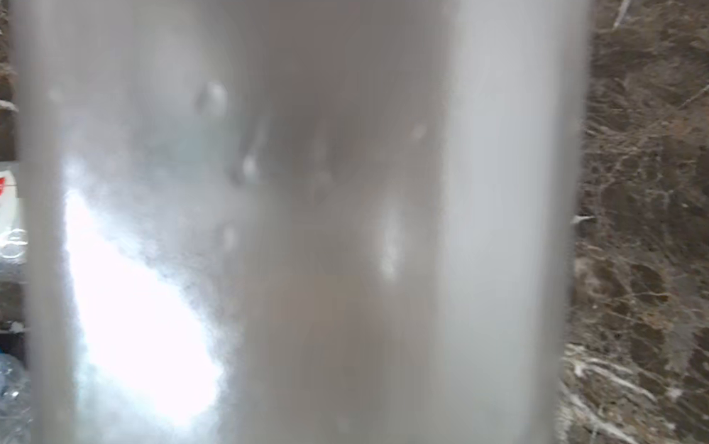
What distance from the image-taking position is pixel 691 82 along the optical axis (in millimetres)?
269

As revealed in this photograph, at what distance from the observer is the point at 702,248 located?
0.254 m

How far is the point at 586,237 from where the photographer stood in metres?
0.260

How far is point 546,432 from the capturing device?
242 millimetres

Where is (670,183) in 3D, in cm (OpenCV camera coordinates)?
(15.5, -1.9, 26.1)

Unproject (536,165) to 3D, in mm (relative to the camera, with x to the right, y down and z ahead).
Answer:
(21, -6, 60)

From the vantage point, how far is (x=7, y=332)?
0.284 metres

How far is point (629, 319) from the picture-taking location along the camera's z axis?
0.826ft

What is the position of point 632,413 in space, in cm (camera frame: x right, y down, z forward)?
(12.6, 8.2, 24.5)

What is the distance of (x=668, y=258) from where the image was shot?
0.836ft

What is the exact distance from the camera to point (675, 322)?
250 mm

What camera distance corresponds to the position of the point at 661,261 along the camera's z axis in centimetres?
25.5
